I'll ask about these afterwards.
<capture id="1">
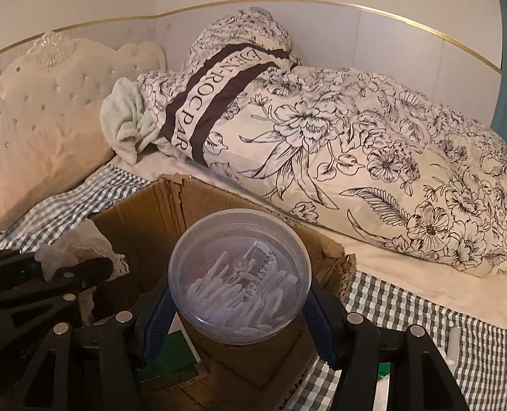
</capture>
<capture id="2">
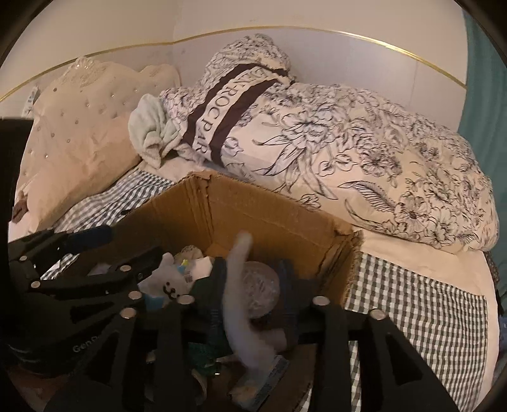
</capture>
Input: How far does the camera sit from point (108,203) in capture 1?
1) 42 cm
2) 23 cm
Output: 1) 42 cm
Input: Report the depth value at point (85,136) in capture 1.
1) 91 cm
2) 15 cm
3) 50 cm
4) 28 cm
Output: 3) 50 cm
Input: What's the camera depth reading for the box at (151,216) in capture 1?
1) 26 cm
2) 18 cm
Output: 1) 26 cm
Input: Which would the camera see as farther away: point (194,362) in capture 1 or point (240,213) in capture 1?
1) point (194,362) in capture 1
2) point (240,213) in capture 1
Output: 1) point (194,362) in capture 1
